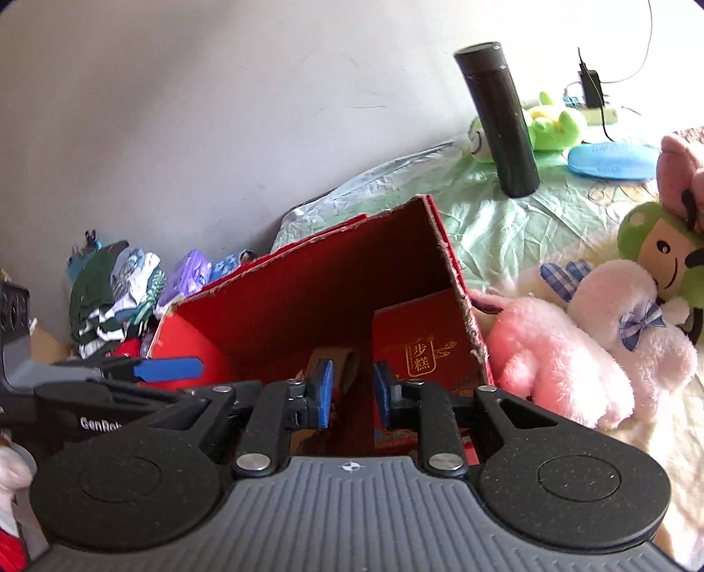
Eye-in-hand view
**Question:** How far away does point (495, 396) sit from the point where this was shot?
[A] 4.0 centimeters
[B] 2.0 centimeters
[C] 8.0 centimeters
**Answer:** C

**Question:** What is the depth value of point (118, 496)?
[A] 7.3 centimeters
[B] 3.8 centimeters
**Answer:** B

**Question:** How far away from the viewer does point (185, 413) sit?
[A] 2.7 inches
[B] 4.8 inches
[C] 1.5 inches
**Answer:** A

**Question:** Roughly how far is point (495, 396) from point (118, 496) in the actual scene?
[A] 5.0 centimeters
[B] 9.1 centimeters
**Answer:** B

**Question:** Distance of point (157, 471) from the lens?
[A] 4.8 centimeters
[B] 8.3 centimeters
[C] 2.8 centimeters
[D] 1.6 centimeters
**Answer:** A

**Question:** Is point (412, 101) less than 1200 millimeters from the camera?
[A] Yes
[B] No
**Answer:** A

